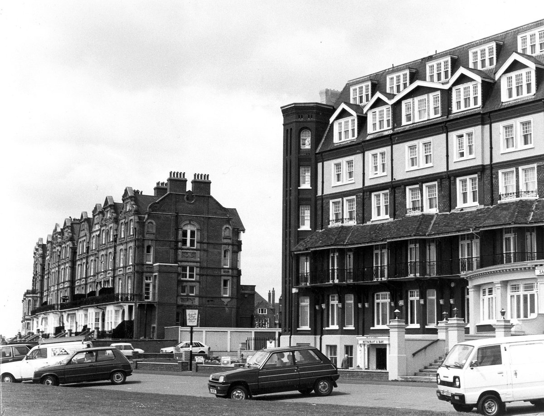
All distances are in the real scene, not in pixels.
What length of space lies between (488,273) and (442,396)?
2135cm

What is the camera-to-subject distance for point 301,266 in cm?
5775

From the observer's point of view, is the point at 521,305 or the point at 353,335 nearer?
the point at 521,305

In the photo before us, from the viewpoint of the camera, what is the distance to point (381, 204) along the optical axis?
53.9 meters

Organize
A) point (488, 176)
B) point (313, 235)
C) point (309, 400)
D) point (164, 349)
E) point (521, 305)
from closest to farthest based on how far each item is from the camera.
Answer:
point (309, 400)
point (521, 305)
point (488, 176)
point (313, 235)
point (164, 349)

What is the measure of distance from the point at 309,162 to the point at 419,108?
9.80m

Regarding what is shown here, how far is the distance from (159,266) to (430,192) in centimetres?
3561

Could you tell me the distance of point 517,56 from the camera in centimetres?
4609

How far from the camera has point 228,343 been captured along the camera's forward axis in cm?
7438

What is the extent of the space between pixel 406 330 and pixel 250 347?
22749mm

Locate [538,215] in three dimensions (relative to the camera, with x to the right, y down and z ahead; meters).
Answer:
(13.81, 0.38, 42.75)

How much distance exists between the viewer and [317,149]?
58469mm

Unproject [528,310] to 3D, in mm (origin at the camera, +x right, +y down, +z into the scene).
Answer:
(12332, 4920, 39656)

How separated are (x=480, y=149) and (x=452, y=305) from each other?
912 cm

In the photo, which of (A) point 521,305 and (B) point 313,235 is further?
(B) point 313,235

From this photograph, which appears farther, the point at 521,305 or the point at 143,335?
the point at 143,335

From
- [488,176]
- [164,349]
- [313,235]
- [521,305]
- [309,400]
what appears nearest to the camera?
[309,400]

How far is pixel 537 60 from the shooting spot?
151 feet

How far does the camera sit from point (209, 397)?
25406 millimetres

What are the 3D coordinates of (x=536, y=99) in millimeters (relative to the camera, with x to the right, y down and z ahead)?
(14309, -5896, 44750)

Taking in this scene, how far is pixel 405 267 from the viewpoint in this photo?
163 feet

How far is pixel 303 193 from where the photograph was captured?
2301 inches

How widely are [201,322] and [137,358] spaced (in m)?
20.7
